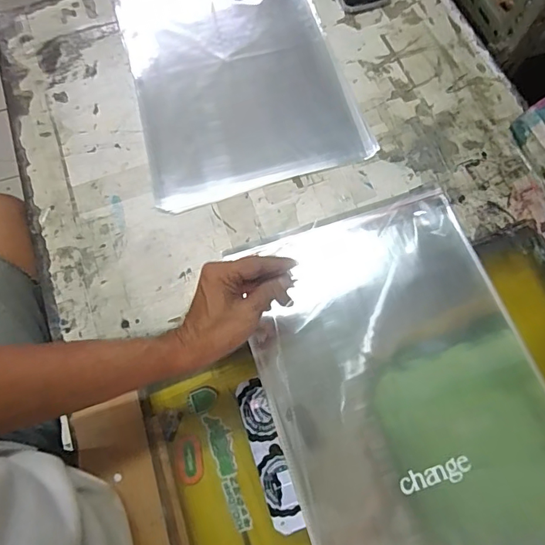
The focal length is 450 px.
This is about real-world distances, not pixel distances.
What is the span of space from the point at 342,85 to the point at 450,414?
520mm

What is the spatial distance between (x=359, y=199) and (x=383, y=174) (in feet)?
0.171

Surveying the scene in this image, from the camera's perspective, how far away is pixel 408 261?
23.22 inches

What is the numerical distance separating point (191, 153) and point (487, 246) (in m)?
0.414

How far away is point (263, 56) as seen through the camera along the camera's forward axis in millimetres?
689

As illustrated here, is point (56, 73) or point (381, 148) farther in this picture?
point (56, 73)

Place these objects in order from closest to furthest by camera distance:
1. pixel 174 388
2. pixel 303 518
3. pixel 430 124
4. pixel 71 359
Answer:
pixel 71 359 → pixel 303 518 → pixel 174 388 → pixel 430 124

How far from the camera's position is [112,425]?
0.518m

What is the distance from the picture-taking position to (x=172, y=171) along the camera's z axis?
61.7cm

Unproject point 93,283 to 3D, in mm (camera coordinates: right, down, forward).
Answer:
(-225, 13, 571)

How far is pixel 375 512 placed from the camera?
1.591ft

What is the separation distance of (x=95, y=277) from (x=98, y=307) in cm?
4.0

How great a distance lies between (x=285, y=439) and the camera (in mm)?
507

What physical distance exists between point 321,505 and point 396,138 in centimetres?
47.1

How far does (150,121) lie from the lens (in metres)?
0.657

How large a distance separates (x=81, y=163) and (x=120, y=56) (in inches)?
7.56

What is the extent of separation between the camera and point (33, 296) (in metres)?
0.562

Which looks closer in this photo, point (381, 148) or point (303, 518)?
point (303, 518)

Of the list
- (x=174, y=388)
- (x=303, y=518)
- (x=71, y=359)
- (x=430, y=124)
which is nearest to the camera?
(x=71, y=359)

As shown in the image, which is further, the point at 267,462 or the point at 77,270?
the point at 77,270

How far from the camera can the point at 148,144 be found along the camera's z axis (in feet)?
2.090

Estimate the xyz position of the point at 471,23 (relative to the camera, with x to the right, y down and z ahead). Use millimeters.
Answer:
(314, -394, 690)

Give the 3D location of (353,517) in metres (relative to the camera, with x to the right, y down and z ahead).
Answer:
(0.085, 0.256, 0.486)
